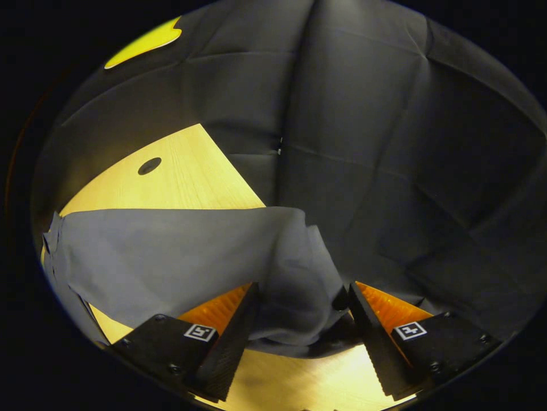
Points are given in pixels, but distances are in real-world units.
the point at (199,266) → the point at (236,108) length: 41.0 centimetres.
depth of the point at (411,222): 42.5 centimetres.
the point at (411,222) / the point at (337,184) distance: 26.9 centimetres.
